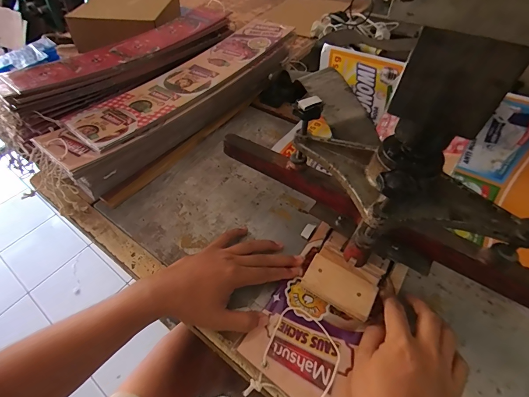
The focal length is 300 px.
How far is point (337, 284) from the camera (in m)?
0.363
